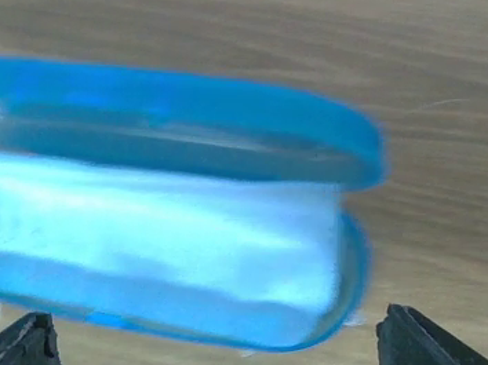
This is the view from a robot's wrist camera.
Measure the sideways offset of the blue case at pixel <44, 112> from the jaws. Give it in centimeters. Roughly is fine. Left by 5 cm
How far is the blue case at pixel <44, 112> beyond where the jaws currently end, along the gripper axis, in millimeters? 74 mm
